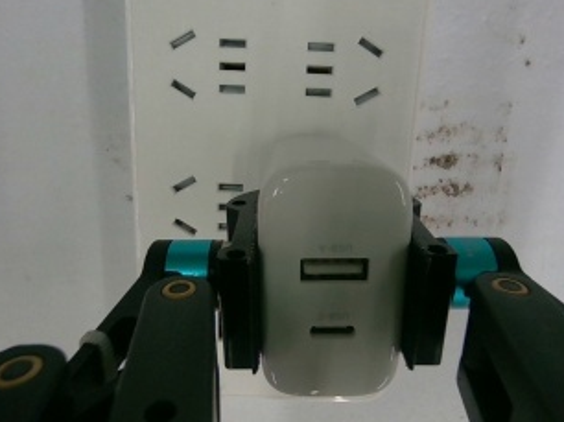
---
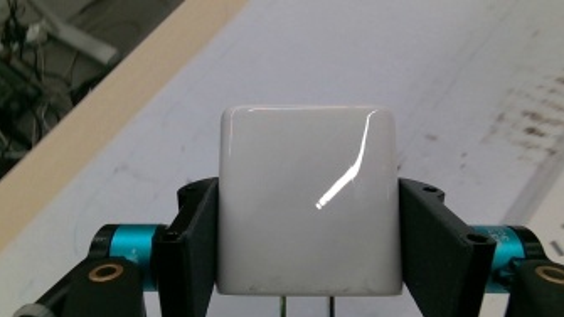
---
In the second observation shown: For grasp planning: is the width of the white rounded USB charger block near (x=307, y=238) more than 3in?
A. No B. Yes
A. No
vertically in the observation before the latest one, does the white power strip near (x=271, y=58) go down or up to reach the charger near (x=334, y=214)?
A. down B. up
A. down
